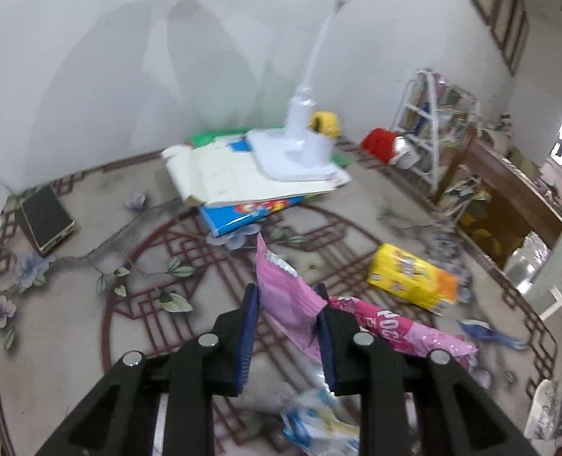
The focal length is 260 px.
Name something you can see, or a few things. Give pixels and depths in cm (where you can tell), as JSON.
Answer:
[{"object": "patterned table", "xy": [60, 340]}, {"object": "yellow box", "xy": [412, 278], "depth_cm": 31.0}, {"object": "pink snack wrapper", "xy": [289, 299], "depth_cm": 10.7}, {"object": "blue-and-white wrapper", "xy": [318, 427], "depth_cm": 16.9}, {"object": "phone", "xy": [46, 220]}]

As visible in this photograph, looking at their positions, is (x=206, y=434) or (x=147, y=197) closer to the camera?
(x=206, y=434)

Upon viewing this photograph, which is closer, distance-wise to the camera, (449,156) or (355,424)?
(355,424)

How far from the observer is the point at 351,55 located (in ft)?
1.942

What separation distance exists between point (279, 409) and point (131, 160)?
1.659 feet

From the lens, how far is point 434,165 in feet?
2.736

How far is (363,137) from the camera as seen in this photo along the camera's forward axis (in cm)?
88.8

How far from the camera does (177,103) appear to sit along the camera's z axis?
45.8 cm

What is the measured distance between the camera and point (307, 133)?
0.430 m

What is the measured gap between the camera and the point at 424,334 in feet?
0.411

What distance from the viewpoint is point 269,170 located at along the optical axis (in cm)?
43.4

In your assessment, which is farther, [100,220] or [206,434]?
[100,220]

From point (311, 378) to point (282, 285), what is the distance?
184 mm

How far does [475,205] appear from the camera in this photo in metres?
0.478

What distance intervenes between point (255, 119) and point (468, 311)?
61.7 centimetres

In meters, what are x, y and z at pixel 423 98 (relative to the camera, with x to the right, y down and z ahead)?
(0.543, -0.497, 0.780)

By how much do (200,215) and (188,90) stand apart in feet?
0.932

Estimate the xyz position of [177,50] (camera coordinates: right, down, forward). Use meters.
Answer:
(-0.200, -0.339, 0.376)
